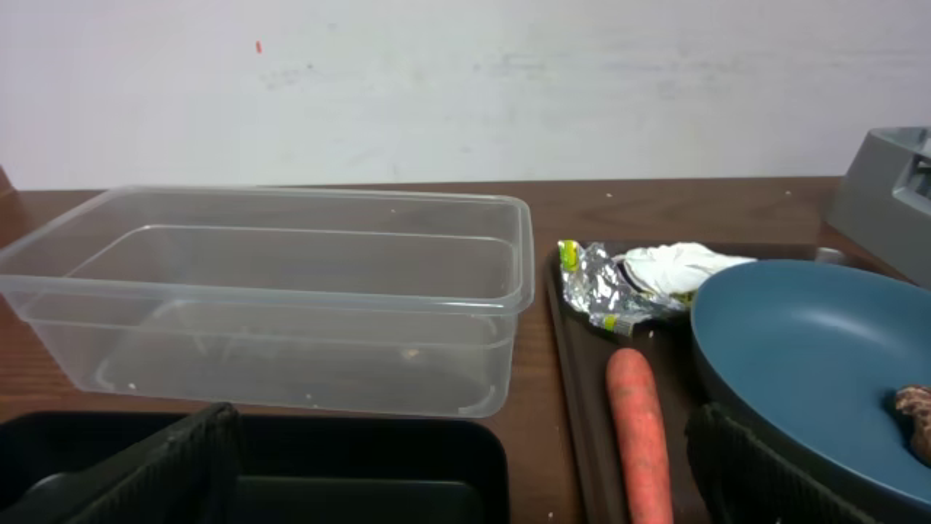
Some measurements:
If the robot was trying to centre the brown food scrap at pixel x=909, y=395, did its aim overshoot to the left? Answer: Yes
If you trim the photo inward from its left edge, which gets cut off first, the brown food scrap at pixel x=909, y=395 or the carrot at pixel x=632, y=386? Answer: The carrot
